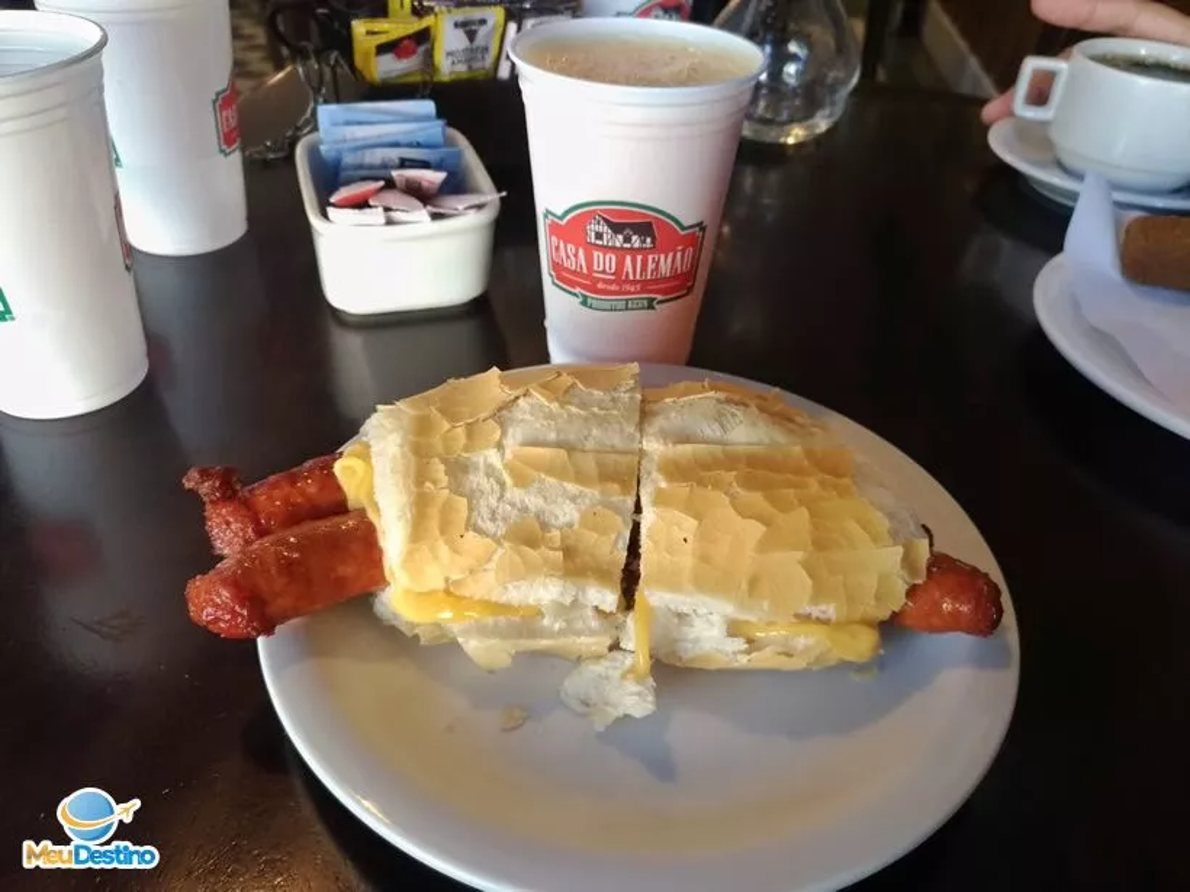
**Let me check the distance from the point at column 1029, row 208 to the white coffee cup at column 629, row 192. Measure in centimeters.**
31.3 cm

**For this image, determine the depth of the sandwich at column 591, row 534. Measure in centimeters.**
43.1 cm

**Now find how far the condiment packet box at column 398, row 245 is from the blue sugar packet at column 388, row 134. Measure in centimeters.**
5.8 cm

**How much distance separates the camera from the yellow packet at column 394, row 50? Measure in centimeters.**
66.7 cm

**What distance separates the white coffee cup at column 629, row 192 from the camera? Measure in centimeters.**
48.4 cm

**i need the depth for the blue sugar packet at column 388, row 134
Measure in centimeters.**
59.3 cm

